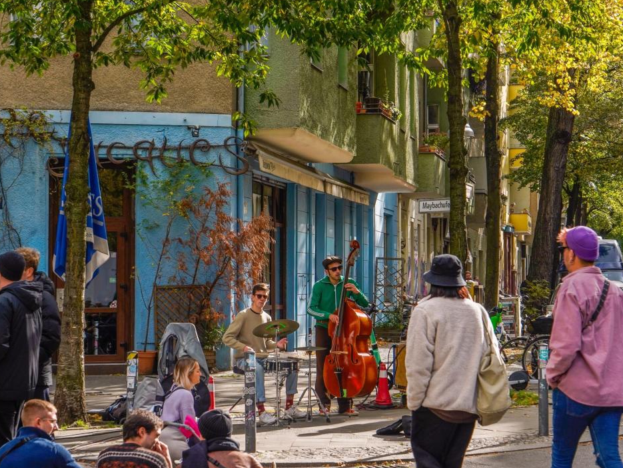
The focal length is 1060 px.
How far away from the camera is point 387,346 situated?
25.0 m

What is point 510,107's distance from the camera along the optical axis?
1588 inches

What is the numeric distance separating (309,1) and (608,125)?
2541cm

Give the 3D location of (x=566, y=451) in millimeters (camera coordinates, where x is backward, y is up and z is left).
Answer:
(-6498, -1325, -1559)

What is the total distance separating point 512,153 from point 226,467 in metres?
53.8

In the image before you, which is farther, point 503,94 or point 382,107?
point 503,94

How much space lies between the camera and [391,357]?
815 inches

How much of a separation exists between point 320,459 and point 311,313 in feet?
10.5

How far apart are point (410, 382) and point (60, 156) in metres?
12.4

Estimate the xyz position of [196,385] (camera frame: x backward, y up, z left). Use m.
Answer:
(-9.25, -1.31, 1.00)

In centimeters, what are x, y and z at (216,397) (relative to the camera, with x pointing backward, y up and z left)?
(-1432, -219, 127)

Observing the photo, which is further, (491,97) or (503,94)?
(503,94)

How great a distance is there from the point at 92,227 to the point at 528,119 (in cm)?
2589

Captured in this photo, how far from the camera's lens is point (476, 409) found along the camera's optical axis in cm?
631

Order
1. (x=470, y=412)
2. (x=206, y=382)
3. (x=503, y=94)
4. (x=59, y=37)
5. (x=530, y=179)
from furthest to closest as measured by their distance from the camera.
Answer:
(x=503, y=94), (x=530, y=179), (x=59, y=37), (x=206, y=382), (x=470, y=412)

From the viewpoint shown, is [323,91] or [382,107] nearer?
[323,91]

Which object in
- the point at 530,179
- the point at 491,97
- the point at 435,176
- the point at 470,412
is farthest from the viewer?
the point at 530,179

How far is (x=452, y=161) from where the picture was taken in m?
15.1

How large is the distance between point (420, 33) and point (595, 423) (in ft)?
78.7

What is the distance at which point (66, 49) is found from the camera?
12.9 m

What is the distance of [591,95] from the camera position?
3546 cm

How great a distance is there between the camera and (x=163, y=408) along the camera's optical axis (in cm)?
801

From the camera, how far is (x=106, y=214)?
59.6 ft
